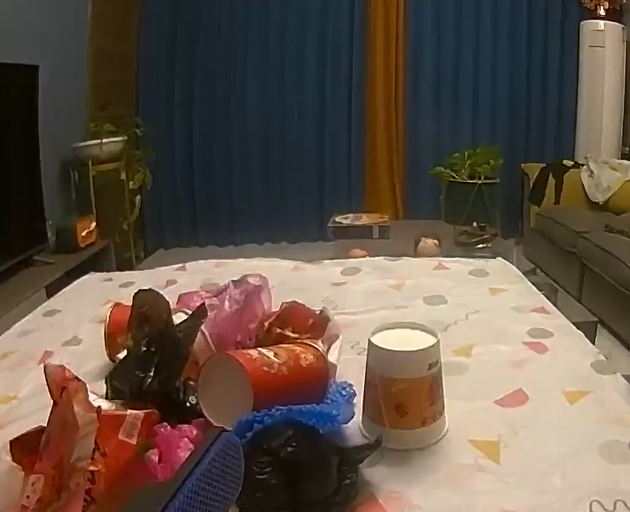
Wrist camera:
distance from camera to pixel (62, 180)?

~2.41 m

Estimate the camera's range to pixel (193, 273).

~0.82 m

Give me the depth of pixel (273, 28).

~3.27 m

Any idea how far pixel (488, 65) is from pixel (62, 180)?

~2.87 m

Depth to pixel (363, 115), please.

~3.37 m

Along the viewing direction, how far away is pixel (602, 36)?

~2.76 m

